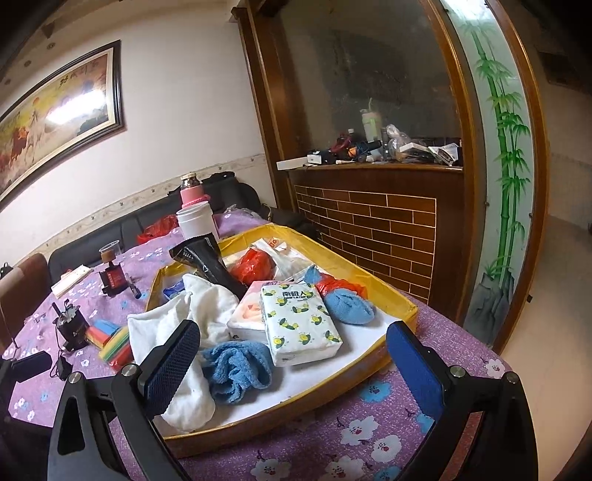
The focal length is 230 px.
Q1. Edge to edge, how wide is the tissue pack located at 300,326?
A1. 53 mm

